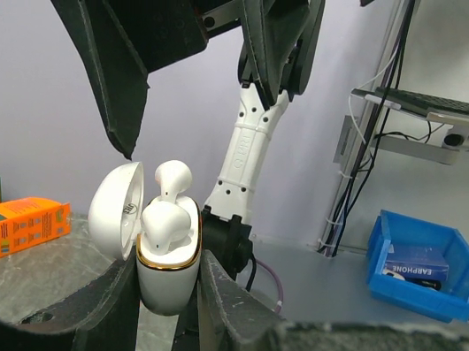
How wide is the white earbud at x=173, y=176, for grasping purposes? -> 1.3 centimeters
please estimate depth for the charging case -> 11.3 centimeters
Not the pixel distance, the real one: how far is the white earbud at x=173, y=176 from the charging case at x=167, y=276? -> 3.8 centimeters
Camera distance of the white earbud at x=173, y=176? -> 13.0 centimeters
